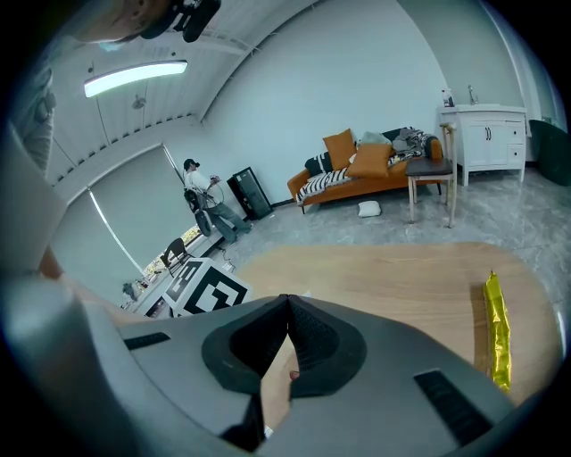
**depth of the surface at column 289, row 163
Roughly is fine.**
~2.2 m

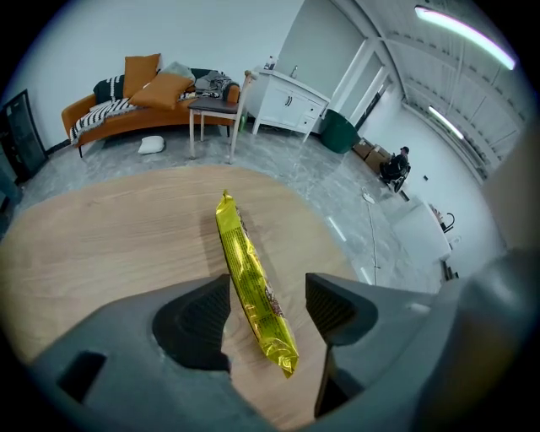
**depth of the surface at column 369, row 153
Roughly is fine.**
~3.0 m

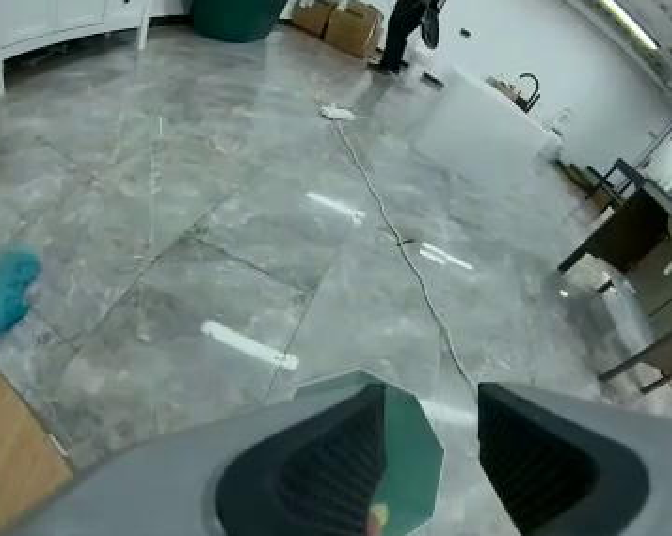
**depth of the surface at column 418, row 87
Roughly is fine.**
~3.3 m

